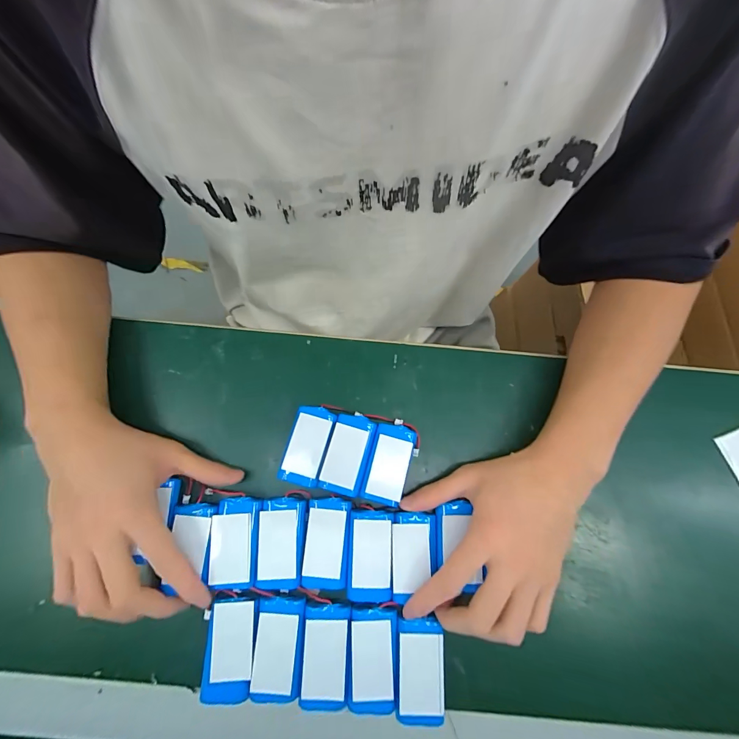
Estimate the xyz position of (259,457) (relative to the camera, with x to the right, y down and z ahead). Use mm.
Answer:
(-100, 80, 319)

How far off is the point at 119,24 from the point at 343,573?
363 millimetres

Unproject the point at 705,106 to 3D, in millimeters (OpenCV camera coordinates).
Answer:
(206, -161, 215)

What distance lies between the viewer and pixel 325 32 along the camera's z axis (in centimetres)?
15.3

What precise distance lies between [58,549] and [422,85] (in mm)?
386

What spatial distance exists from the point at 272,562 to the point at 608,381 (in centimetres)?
31.1

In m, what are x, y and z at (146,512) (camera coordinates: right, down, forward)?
(-0.171, 0.110, 0.269)

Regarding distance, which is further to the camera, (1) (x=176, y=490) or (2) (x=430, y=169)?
(1) (x=176, y=490)

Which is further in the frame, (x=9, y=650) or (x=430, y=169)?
(x=9, y=650)

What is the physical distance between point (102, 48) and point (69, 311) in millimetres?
219

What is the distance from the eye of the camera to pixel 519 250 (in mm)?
322

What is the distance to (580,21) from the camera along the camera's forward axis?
17.1 cm

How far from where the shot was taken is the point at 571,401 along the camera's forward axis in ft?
1.01

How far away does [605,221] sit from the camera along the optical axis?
0.952 ft

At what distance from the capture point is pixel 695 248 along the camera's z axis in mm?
282

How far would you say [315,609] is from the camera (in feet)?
0.92

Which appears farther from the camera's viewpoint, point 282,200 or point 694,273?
point 694,273

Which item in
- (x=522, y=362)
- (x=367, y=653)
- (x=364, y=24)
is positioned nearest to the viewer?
(x=364, y=24)

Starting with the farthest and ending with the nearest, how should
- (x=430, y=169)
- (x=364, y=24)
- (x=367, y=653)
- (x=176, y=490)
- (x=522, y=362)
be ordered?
(x=522, y=362) → (x=176, y=490) → (x=367, y=653) → (x=430, y=169) → (x=364, y=24)

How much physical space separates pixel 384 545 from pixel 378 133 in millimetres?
293

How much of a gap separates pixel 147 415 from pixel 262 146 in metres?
0.24

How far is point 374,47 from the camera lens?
0.524 ft

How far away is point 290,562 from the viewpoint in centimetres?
28.5
